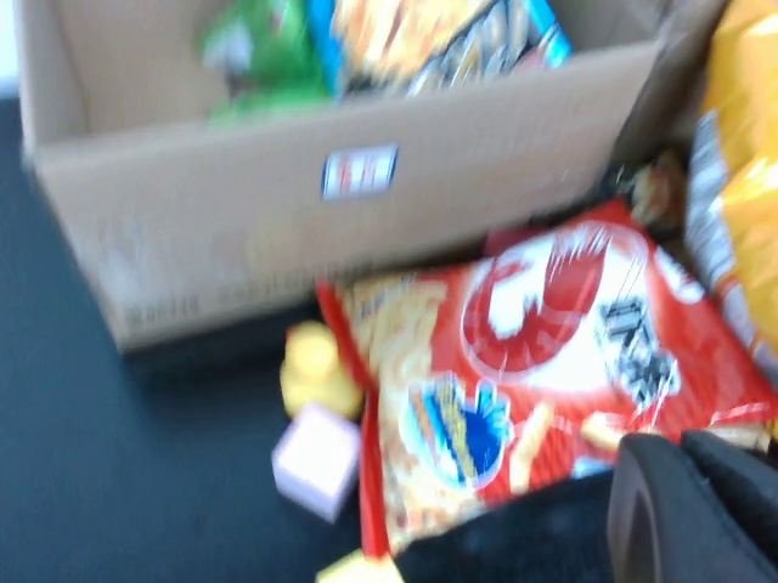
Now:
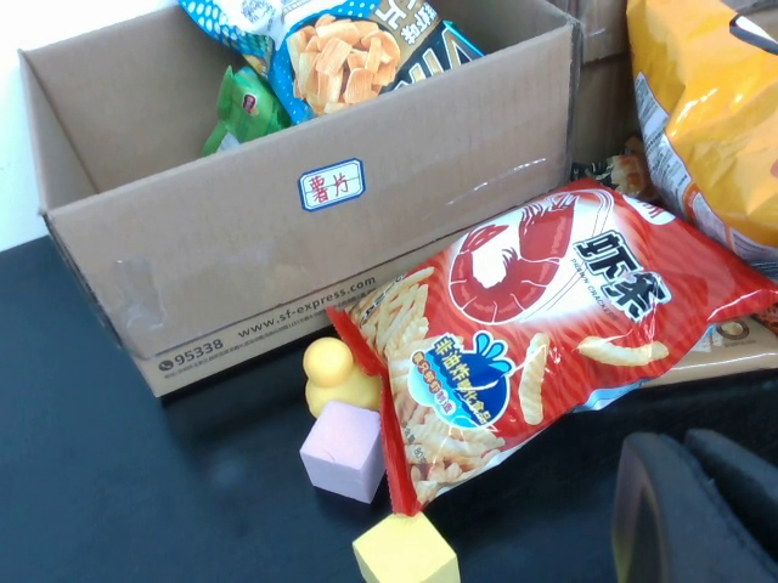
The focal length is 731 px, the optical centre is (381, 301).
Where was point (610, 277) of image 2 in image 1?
[626, 348]
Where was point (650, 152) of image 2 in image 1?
[695, 207]
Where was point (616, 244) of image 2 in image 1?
[639, 312]
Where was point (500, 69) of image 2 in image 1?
[570, 86]
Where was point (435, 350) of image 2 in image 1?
[435, 393]
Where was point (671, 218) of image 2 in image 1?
[698, 294]
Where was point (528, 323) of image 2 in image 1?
[535, 384]
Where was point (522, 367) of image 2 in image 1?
[520, 435]
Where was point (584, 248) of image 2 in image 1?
[606, 310]
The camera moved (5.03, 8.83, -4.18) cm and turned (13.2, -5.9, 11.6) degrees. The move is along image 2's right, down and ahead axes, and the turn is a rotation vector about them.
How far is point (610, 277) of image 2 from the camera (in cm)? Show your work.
In image 1: (626, 348)
Lens distortion: small
Without the rotation = (626, 348) rotated by (-13.2, 5.9, -11.6) degrees = (746, 464)
Parallax in y = 464 - 277 = 187 px
Pixels from centre = 464 - 301 = 163 px
Depth = (focal length * move down - pixels from centre * move ahead) / parallax = (731 * 8.83 - 163 * (-4.18)) / 187 = (6454.73 - (-681.34)) / 187 = 7136.07 / 187 = 38.2 cm
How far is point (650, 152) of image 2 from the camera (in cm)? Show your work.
In image 1: (695, 207)
Lens distortion: small
Without the rotation = (695, 207) rotated by (-13.2, 5.9, -11.6) degrees = (774, 303)
Parallax in y = 303 - 152 = 151 px
Pixels from centre = 303 - 301 = 2 px
Depth = (focal length * move down - pixels from centre * move ahead) / parallax = (731 * 8.83 - 2 * (-4.18)) / 151 = (6454.73 - (-8.36)) / 151 = 6463.09 / 151 = 42.8 cm
